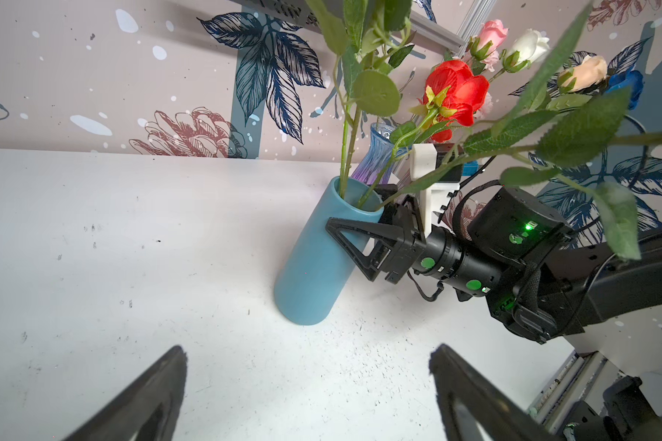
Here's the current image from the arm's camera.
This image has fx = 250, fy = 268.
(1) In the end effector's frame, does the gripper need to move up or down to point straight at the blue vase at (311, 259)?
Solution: Down.
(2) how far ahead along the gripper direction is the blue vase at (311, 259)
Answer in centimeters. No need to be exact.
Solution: 21 centimeters.
